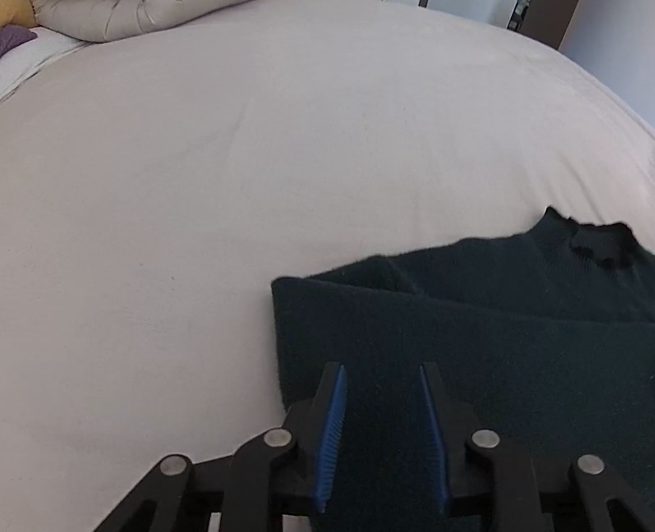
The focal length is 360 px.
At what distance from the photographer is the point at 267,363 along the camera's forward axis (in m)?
0.139

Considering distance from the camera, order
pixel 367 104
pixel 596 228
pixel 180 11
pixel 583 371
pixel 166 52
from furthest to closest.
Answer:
pixel 180 11 → pixel 166 52 → pixel 367 104 → pixel 596 228 → pixel 583 371

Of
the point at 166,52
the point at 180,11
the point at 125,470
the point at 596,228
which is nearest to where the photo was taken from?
the point at 125,470

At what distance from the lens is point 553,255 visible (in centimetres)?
18.1

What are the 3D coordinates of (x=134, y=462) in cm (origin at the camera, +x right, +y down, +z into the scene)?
(-7.8, 7.3, 10.6)

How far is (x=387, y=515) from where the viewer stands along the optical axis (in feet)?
0.309

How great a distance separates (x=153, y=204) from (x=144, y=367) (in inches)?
4.06

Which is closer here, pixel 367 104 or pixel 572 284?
pixel 572 284

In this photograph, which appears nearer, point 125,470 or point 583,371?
point 125,470

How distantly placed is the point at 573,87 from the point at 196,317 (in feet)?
2.285

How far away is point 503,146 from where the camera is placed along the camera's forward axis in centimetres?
27.0

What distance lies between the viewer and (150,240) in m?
0.175

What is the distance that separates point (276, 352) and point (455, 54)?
0.524 meters

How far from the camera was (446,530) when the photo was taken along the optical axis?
0.089 metres

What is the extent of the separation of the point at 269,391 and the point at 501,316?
105mm

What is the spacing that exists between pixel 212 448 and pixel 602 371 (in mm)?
175

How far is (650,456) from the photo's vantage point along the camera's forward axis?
9.5cm

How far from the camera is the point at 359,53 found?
393 mm

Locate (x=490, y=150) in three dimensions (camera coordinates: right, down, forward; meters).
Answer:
(0.132, -0.098, 0.261)

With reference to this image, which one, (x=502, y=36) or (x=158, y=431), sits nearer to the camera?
(x=158, y=431)

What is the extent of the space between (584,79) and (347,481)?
86.5 centimetres

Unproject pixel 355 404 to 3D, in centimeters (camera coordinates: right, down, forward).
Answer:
(0.9, 5.0, 12.1)

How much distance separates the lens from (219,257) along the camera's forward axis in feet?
0.563
